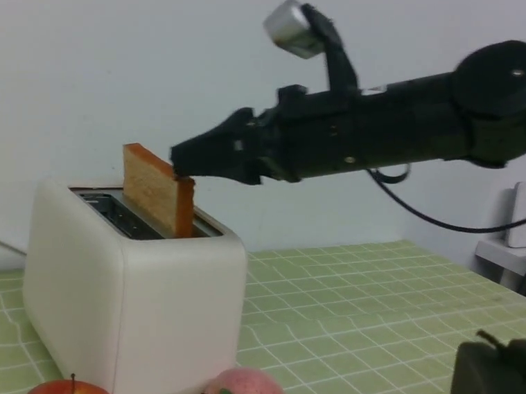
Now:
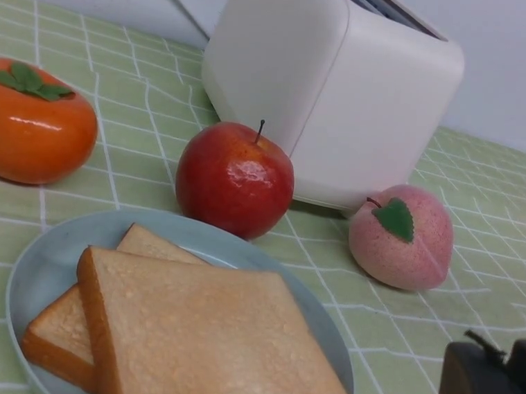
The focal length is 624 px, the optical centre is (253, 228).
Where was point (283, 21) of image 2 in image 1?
[74, 262]
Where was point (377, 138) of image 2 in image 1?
[191, 337]
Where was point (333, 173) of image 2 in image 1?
[163, 381]
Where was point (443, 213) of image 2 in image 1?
[270, 385]
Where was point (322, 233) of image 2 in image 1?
out of view
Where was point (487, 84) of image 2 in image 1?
[304, 203]
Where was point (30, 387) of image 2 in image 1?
out of view
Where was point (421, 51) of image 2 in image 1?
[198, 256]
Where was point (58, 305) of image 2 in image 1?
out of view
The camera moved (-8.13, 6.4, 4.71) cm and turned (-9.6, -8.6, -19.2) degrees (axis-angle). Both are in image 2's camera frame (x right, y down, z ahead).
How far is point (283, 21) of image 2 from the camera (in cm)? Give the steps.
Match in image 1: (74, 262)
Lens distortion: small
Corrected for the turn = (74, 262) rotated by (9.6, 8.6, 19.2) degrees = (185, 115)
Parallax in x = 185 - 283 = -98 px
Pixels from centre = 185 - 253 = -68 px
Depth = (focal length * move right - pixels from centre * move ahead) / parallax = (624 * (-8.13) - (-68) * 4.71) / (-98) = (-5073.12 - (-320.28)) / (-98) = -4752.84 / (-98) = 48.5 cm
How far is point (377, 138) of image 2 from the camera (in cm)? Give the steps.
Match in image 1: (191, 337)
Lens distortion: small
Corrected for the turn = (191, 337) rotated by (9.6, 8.6, 19.2) degrees = (269, 222)
Parallax in x = 269 - 377 = -108 px
Pixels from centre = 269 - 253 = 16 px
Depth = (focal length * move right - pixels from centre * move ahead) / parallax = (624 * (-8.13) - 16 * 4.71) / (-108) = (-5073.12 - 75.36) / (-108) = -5148.48 / (-108) = 47.7 cm
